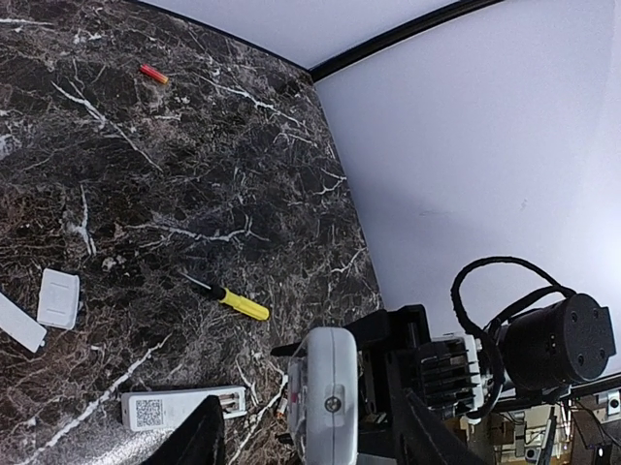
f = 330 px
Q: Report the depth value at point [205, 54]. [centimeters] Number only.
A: 47.7
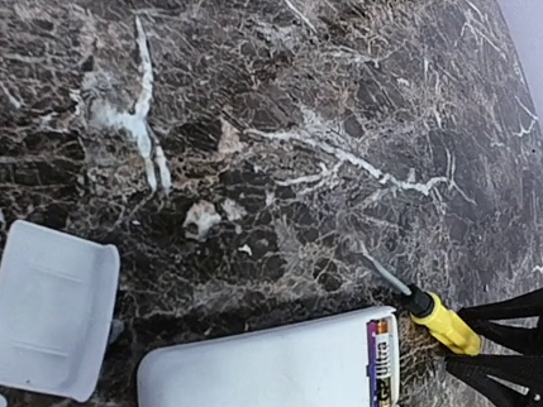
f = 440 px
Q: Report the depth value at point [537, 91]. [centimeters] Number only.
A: 61.2
